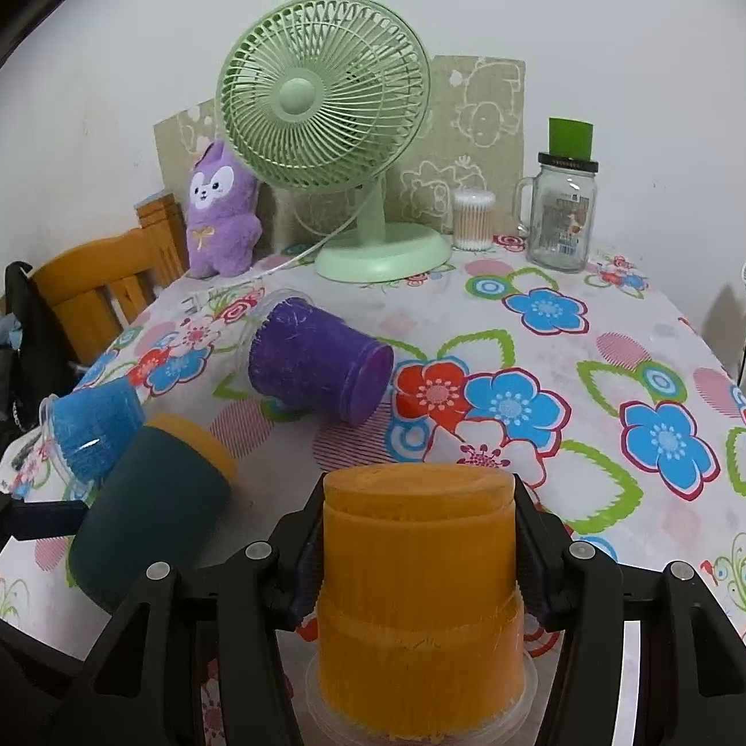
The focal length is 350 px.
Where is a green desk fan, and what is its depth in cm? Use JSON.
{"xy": [322, 97], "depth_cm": 21.1}
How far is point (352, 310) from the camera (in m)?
0.332
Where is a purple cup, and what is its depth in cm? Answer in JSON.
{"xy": [309, 361], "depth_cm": 19.2}
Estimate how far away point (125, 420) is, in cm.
18.4
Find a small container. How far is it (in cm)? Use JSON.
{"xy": [564, 190], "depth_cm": 32.6}
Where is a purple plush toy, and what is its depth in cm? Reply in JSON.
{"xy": [222, 226], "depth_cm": 39.8}
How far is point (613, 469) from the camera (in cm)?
18.4
